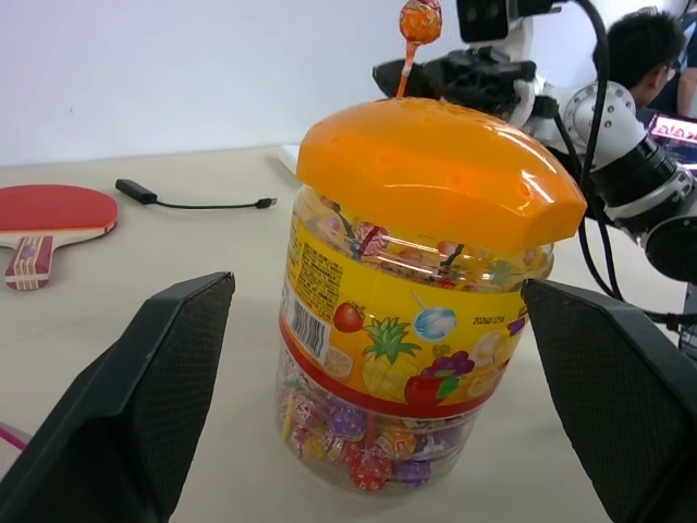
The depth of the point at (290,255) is 0.213 m.
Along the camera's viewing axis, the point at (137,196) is 0.539 m out.
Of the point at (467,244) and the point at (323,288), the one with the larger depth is the point at (323,288).
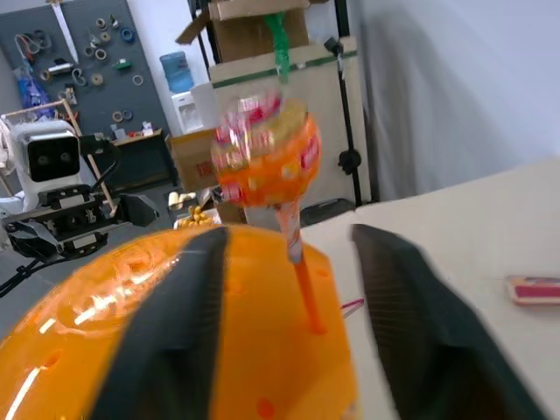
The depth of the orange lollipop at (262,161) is 0.094 m.
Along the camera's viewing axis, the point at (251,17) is 0.914 m out.
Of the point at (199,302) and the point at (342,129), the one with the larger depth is the point at (342,129).
